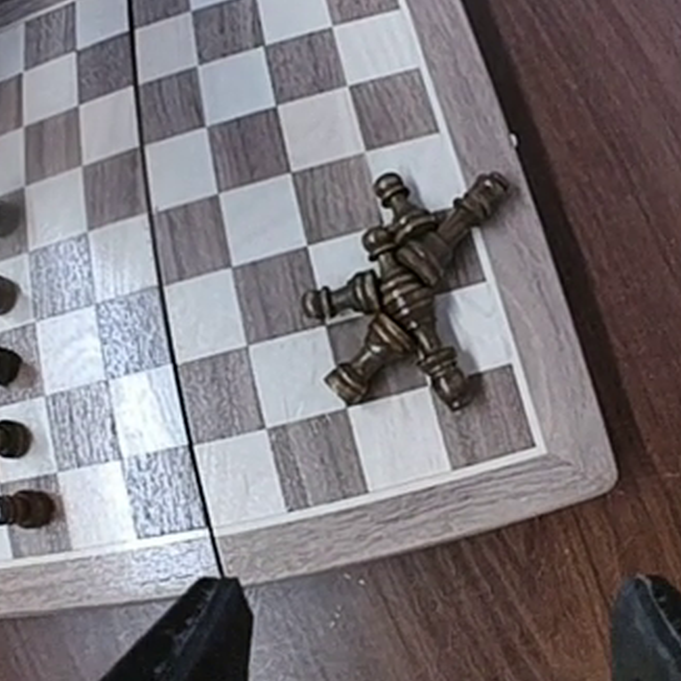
how much do we shift the wrist sideways to center the fingers on the board at x=191, y=109
Use mm. Roughly is fine.
left: 96 millimeters
How much does the wrist need to advance for the fingertips to be even with the board at x=191, y=109, in mm? Roughly is fine.
215 millimeters
Where does the board at x=191, y=109 lie vertically with respect to the gripper's line of approach, according to the wrist camera, in mm? Roughly is fine.
up: 24 millimeters
